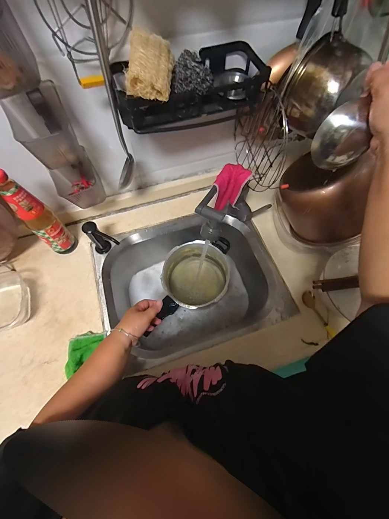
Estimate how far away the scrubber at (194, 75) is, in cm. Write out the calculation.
Opposite edges: (195, 51), (195, 94)
Real span ~ 7.4 cm
Span in the image = 94 - 51 = 43 px
Focal length ~ 230 px
Distance = focal length * real span / span in the image = 230 * 7.4 / 43 = 39.6 cm
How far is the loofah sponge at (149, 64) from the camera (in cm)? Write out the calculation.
Opposite edges: (153, 33), (144, 99)
Real span ~ 11.3 cm
Span in the image = sqrt((153 - 144)**2 + (99 - 33)**2) = 67 px
Distance = focal length * real span / span in the image = 230 * 11.3 / 67 = 38.8 cm
